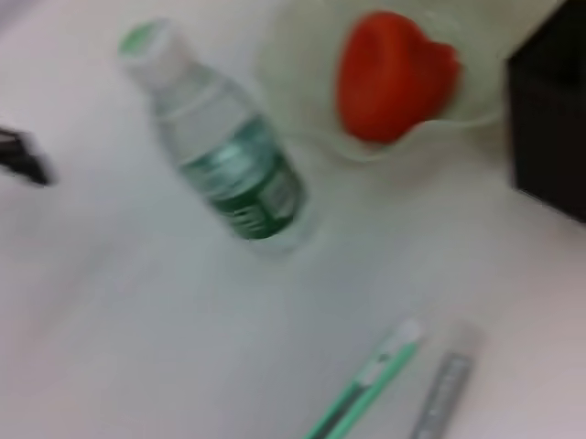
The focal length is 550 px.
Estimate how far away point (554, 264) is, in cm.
32.1
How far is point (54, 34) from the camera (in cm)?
65.3
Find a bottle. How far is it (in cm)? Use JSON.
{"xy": [230, 155], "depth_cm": 30.3}
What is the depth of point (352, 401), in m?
0.32
